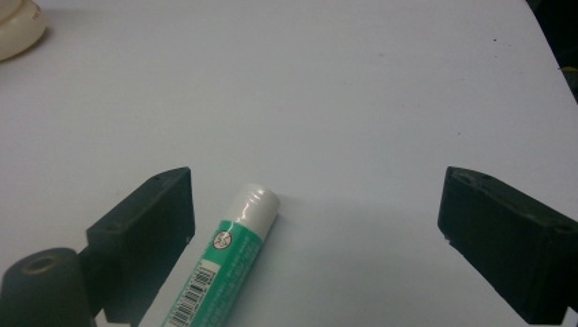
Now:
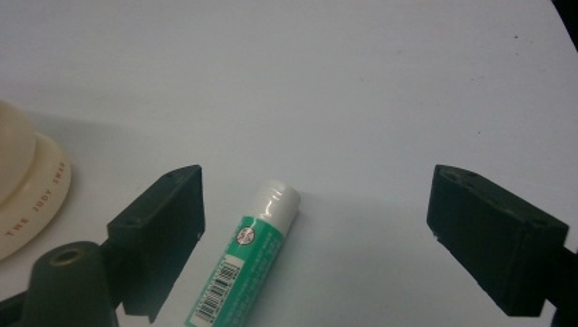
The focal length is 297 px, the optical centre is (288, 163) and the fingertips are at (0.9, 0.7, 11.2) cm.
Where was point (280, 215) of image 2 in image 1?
[257, 219]
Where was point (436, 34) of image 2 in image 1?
[419, 38]
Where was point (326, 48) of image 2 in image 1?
[311, 51]
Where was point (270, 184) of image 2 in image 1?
[249, 188]
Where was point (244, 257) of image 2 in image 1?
[220, 262]
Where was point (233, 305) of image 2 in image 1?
[208, 311]
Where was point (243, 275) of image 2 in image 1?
[218, 281]
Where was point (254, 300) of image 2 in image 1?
[230, 305]
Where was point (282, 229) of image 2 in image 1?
[260, 233]
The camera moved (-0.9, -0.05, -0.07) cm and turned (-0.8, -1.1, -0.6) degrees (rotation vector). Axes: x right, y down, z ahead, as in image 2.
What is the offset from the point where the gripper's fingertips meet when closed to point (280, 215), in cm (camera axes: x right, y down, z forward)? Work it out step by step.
Same point in image 1: (257, 219)
Lens distortion: small
Corrected for the turn = (257, 219) rotated by (0.8, 1.1, 0.6) degrees = (262, 214)
Disparity in x = 262 − 280 = -18 px
Pixels from centre = 262 − 288 = -26 px
Depth = (focal length × move right − pixels from centre × move ahead) ÷ disparity = (297 × (-0.9) − (-26) × (-0.07)) ÷ (-18) = (-267.3 − 1.82) ÷ (-18) = -269.12 ÷ (-18) = 15.0 cm
Right of the camera = (x − centre x) × depth ÷ focal length = (280 − 288) × 15.0 ÷ 297 = -0.4 cm
Down from the camera = (y − centre y) × depth ÷ focal length = (215 − 163) × 15.0 ÷ 297 = 2.6 cm
From the fingertips = (right, down, depth) − fingertips = (-0.4, 2.6, 15.0) − (0.9, 0.7, 11.2) = (-1.3, 1.9, 3.8) cm
Would the fingertips close on that exact spot? no
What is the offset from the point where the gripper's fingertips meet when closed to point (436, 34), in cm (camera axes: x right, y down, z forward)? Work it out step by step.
Same point in image 1: (419, 38)
Lens distortion: small
Corrected for the turn = (419, 38) rotated by (0.8, 1.1, 0.6) degrees = (428, 33)
Disparity in x = 428 − 436 = -8 px, too small to triangulate
Depth ≈ 27.1 cm
Right of the camera ≈ 13.7 cm
Down from the camera ≈ -11.8 cm
From the fingertips = (right, down, depth) − fingertips = (13.7, -11.8, 27.1) − (0.9, 0.7, 11.2) = (12.8, -12.5, 15.9) cm
Would the fingertips close on that exact spot? no
